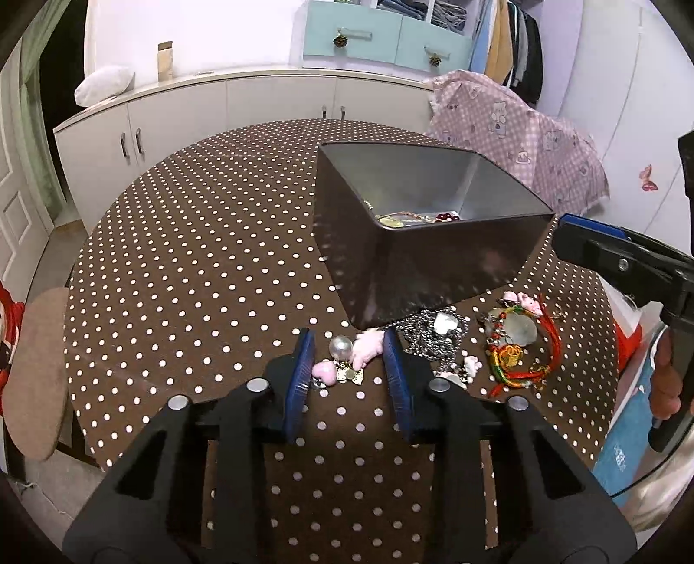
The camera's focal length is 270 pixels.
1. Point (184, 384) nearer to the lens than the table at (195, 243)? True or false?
True
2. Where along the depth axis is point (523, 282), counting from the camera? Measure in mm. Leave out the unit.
188
